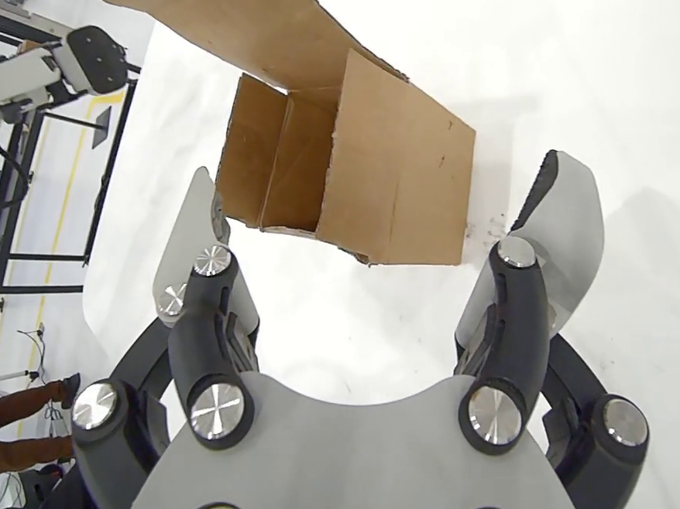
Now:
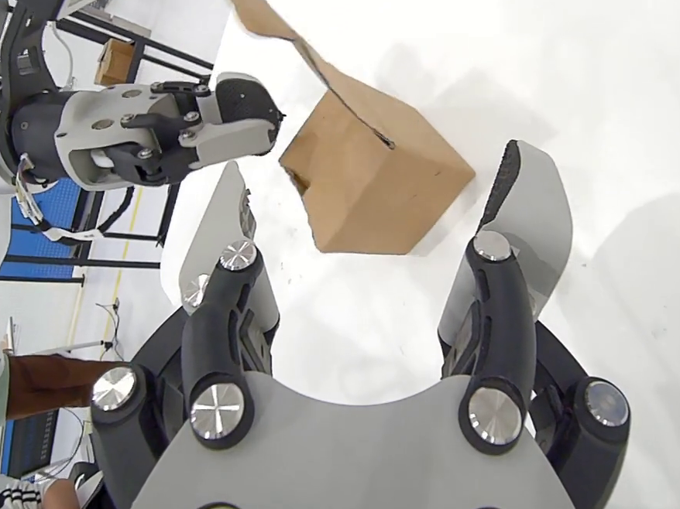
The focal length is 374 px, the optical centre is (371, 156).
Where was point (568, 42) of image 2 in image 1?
[510, 63]
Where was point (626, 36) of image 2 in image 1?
[566, 60]
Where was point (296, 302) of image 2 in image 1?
hidden
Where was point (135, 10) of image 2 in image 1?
[57, 7]
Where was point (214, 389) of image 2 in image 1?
on the gripper
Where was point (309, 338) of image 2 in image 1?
hidden
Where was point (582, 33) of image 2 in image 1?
[523, 55]
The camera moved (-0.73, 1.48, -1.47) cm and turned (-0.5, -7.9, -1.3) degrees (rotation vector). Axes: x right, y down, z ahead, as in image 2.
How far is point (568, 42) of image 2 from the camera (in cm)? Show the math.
Same point in image 1: (510, 63)
Lens distortion: too large to triangulate
Estimated depth ~ 21.7 cm
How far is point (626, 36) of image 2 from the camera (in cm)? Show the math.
Same point in image 1: (566, 60)
Lens distortion: too large to triangulate
Estimated depth ~ 19.4 cm
